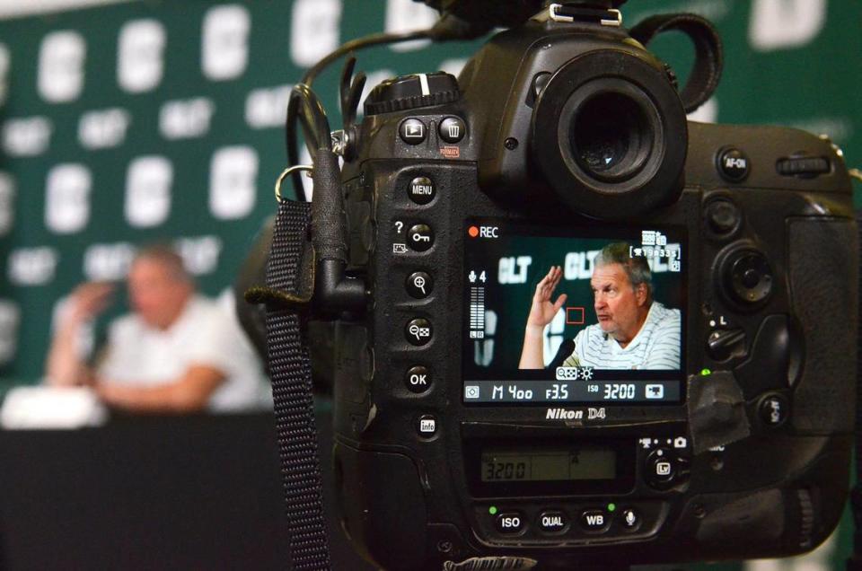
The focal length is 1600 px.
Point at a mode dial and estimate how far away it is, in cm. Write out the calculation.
Position in the image: (412, 92)
Opposite edges: (365, 101), (457, 84)
Apparent size = √((457 - 365)² + (101 - 84)²) = 94 px
Actual size ≈ 2.8 cm
Distance from the camera = focal length × actual size / apparent size = 1600 × 2.8 / 94 = 47.7 cm
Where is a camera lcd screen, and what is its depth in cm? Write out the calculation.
Position in the image: (574, 314)
Opposite edges: (464, 309), (683, 316)
Apparent size = √((683 - 464)² + (316 - 309)²) = 219 px
Actual size ≈ 6.6 cm
Distance from the camera = focal length × actual size / apparent size = 1600 × 6.6 / 219 = 48.2 cm
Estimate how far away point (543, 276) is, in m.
0.48
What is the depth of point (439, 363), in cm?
47.5
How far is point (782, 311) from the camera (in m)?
0.52
